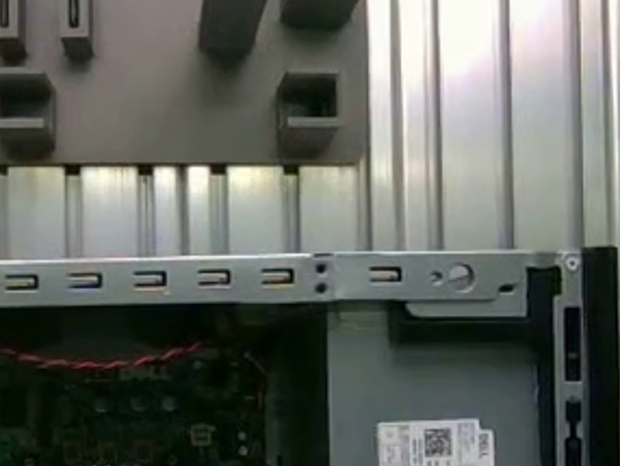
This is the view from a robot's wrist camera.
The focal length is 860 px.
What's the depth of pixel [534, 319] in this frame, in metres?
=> Maybe 0.318 metres.
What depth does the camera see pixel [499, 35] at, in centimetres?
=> Estimated at 51.2 centimetres.
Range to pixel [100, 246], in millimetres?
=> About 460 millimetres.
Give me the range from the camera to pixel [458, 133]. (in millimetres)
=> Roughly 501 millimetres.
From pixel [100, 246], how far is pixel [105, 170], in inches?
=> Roughly 1.6 inches.
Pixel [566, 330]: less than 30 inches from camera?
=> Yes.
